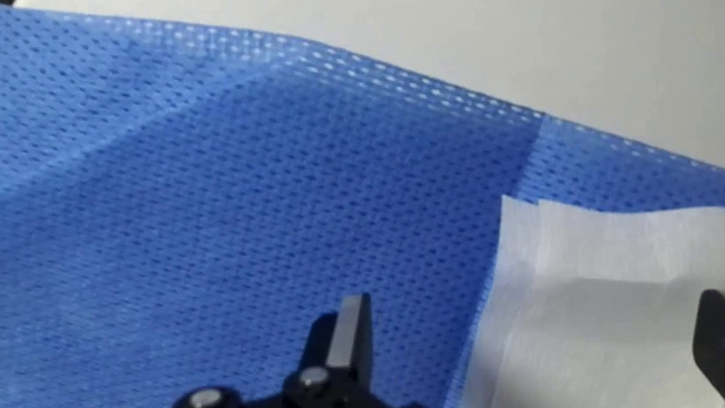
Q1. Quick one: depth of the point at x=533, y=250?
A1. 7.2 in

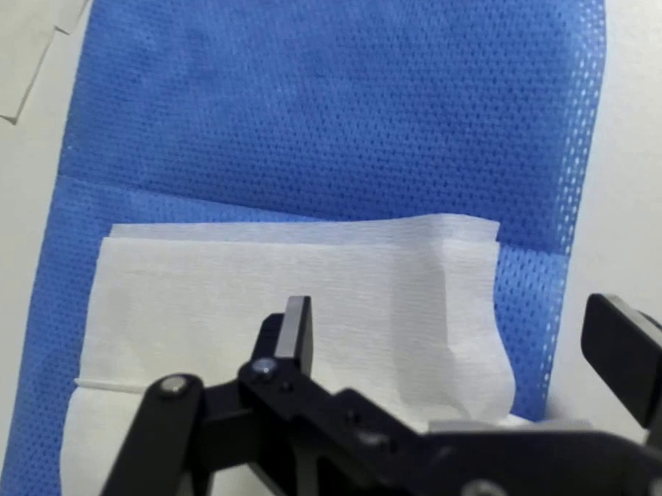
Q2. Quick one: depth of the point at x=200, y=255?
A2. 9.7 in

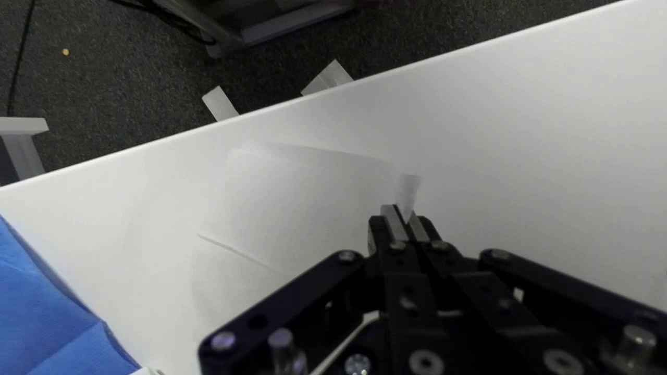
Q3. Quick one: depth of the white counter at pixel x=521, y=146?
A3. 11.5 in

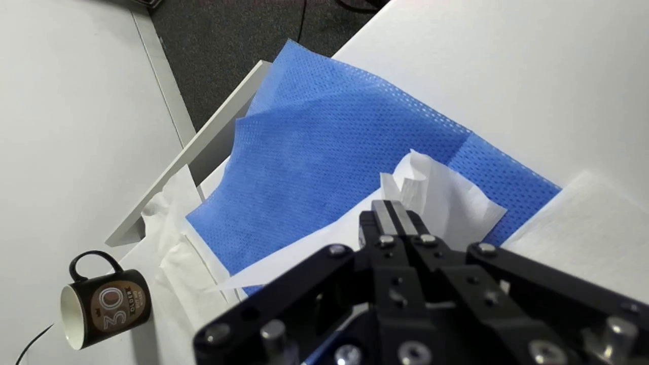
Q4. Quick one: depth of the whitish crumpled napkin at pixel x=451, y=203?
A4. 8.4 in

